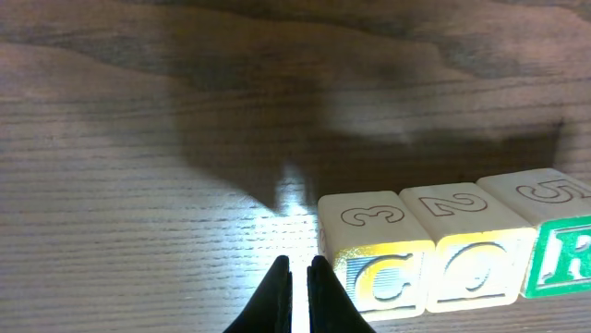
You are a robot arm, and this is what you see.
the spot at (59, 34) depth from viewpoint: 3 in
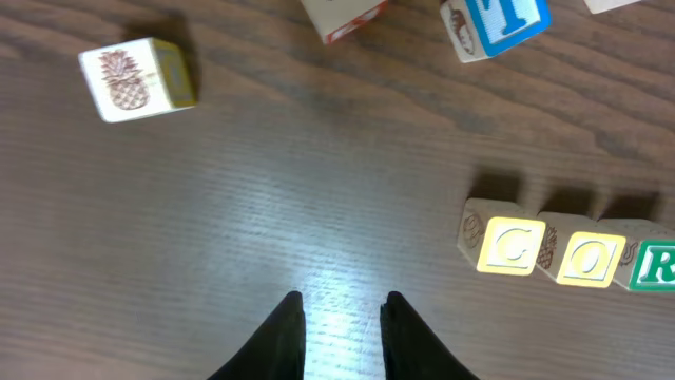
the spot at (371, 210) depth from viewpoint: 8 in
